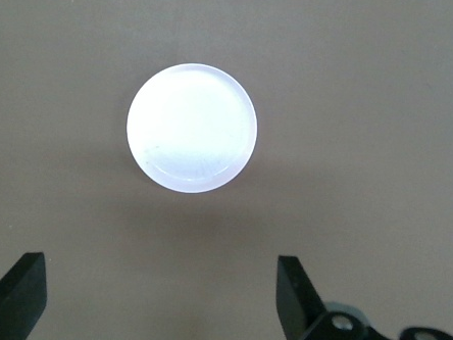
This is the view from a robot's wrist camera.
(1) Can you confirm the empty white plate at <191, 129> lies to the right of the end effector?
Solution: yes
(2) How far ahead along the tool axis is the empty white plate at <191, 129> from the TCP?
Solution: 41.1 cm
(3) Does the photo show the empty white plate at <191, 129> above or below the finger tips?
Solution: above
